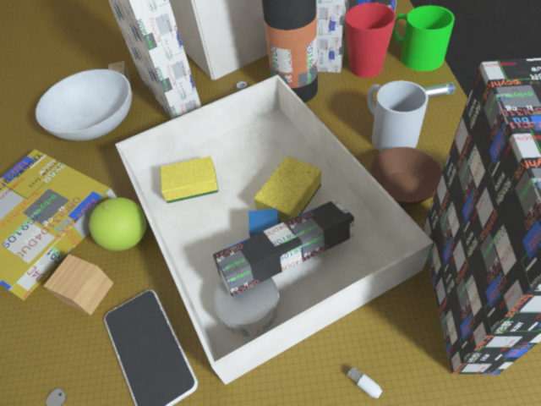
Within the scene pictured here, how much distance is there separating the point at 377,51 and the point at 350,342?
1.717 feet

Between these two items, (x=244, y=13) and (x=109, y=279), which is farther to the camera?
(x=244, y=13)

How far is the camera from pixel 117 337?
560 millimetres

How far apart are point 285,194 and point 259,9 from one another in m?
0.415

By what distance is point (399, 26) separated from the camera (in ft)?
3.009

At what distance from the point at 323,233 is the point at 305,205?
0.360 ft

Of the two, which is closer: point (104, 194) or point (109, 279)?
point (109, 279)

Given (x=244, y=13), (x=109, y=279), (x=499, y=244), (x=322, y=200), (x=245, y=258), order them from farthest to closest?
(x=244, y=13) > (x=322, y=200) > (x=109, y=279) > (x=245, y=258) > (x=499, y=244)

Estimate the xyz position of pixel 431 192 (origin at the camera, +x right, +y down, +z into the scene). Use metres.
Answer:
(0.240, -0.016, 0.629)

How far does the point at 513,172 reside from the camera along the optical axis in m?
0.326

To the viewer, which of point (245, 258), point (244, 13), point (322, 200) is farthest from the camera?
point (244, 13)

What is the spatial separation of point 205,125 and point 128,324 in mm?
353

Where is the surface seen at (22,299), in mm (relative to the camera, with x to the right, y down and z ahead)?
(-360, 139, 612)

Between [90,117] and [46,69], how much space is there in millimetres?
237

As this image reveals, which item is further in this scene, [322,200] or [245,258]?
[322,200]

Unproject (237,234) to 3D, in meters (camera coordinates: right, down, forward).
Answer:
(-0.049, 0.048, 0.641)

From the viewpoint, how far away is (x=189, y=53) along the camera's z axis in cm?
92.2

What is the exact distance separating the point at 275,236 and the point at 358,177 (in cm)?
16.3

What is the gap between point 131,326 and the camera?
1.859 feet

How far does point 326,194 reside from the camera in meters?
0.668

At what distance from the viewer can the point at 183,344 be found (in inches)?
21.75

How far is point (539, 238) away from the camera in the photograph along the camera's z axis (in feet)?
0.957

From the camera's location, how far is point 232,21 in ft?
2.651
